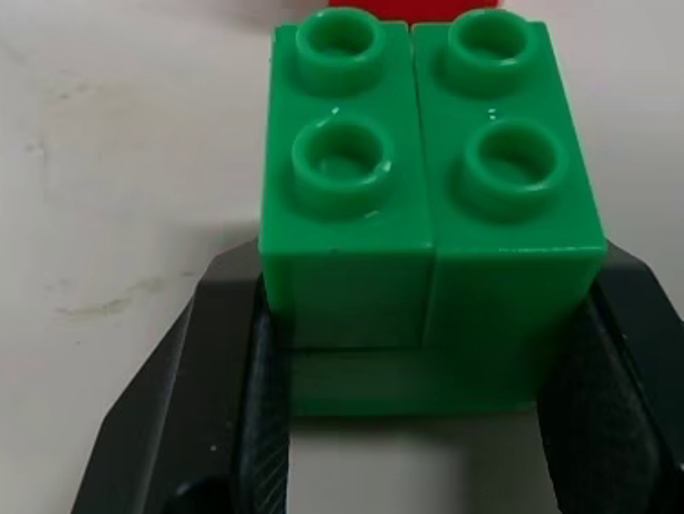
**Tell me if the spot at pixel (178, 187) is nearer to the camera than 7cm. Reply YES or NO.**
NO.

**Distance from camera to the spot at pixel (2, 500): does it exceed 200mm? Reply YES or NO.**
NO.

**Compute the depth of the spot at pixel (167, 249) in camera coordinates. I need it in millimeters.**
109mm.

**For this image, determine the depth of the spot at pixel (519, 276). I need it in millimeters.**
71mm.

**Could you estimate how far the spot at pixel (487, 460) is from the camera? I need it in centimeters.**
8.8cm.

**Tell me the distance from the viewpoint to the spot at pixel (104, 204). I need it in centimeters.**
11.4cm.

